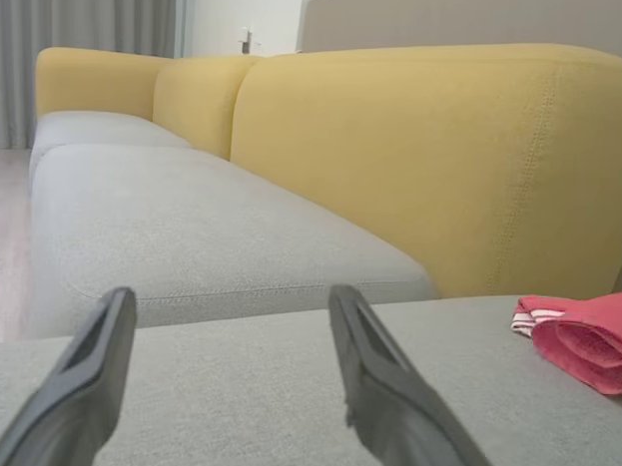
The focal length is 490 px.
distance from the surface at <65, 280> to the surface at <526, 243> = 62.8 cm
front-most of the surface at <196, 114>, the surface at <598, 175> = the surface at <598, 175>
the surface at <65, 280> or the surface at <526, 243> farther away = the surface at <526, 243>
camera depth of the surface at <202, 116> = 183.3 cm
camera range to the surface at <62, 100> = 241.2 cm
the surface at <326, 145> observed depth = 111.5 cm
